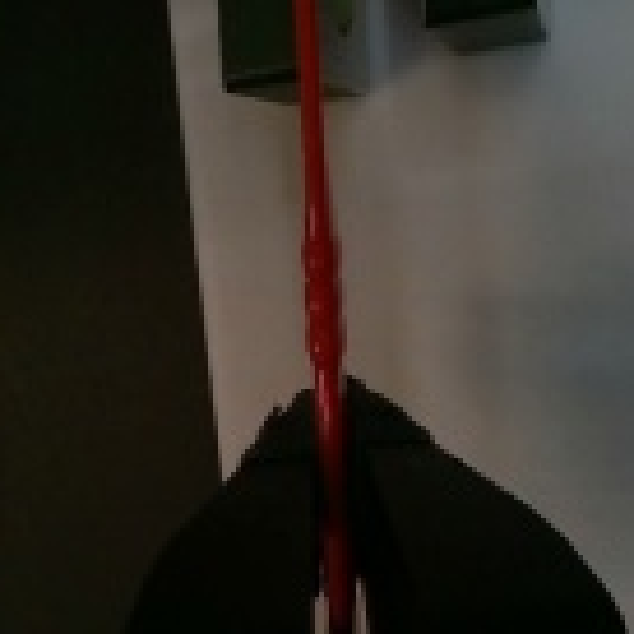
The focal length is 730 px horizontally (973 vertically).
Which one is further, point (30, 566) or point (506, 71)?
point (30, 566)

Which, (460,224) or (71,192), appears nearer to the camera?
(460,224)

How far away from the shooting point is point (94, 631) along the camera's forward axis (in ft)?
0.77

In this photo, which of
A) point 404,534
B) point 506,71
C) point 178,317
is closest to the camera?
point 404,534

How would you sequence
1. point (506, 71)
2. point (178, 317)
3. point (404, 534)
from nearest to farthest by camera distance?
point (404, 534)
point (506, 71)
point (178, 317)

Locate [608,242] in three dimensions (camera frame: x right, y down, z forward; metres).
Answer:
(0.065, -0.012, 0.164)

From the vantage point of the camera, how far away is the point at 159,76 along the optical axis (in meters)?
0.20

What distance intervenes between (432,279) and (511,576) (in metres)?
0.10

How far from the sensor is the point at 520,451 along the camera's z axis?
6.95 inches

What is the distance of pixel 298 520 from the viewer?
0.09 metres

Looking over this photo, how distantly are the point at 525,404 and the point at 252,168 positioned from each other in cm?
8.3

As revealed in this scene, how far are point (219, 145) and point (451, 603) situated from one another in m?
0.14

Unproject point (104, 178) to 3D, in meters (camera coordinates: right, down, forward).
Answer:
(-0.062, -0.030, 0.210)

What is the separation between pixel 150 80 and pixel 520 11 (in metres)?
0.11

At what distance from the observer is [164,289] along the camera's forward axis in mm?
207

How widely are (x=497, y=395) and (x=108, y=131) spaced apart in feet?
0.40

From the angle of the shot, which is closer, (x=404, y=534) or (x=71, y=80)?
(x=404, y=534)

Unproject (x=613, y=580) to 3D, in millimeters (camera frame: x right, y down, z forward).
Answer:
(71, 47, 173)

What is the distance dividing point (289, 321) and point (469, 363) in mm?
48

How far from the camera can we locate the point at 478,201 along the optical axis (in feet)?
0.57

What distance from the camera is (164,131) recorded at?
0.20 metres

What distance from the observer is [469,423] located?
0.18 metres

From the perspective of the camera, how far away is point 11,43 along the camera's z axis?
0.709 feet
